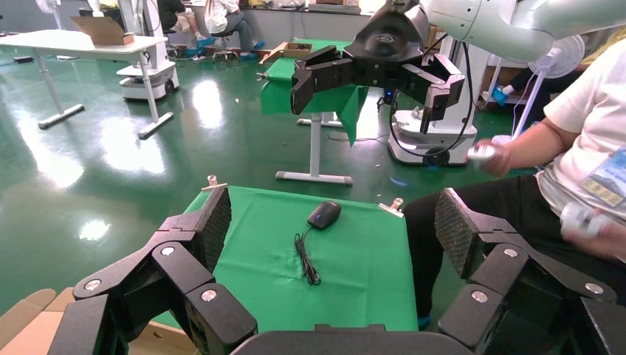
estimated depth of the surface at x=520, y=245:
0.11 meters
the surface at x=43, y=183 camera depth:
2.04 meters
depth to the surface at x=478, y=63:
2.07 meters
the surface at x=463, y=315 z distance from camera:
0.08 meters
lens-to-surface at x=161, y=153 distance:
2.44 meters
